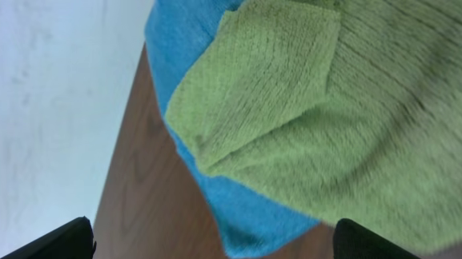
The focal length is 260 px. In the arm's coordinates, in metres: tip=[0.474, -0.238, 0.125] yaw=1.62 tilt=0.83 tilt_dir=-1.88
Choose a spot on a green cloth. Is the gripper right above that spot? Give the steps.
Green cloth: at (318, 113)
Going straight down, the gripper lands at: (339, 173)
Error right in the image ≈ -0.017 m
Error up in the image ≈ 0.041 m
Image right, in the arm's axes = (cos(yaw), sin(yaw)) = (cos(1.62), sin(1.62)) = (-0.049, 0.999)
Image up, in the arm's axes = (-sin(yaw), cos(yaw)) = (-0.999, -0.049)
Move = error right · image right + error up · image up = -0.017 · (-0.049, 0.999) + 0.041 · (-0.999, -0.049) = (-0.040, -0.019) m
Goal = tip + move = (0.474, -0.238) + (-0.040, -0.019) = (0.434, -0.257) m
Distance to move = √((-0.040)² + (-0.019)²) = 0.044 m
Lined up (within 0.02 m)? 0.044 ≥ 0.02, so no
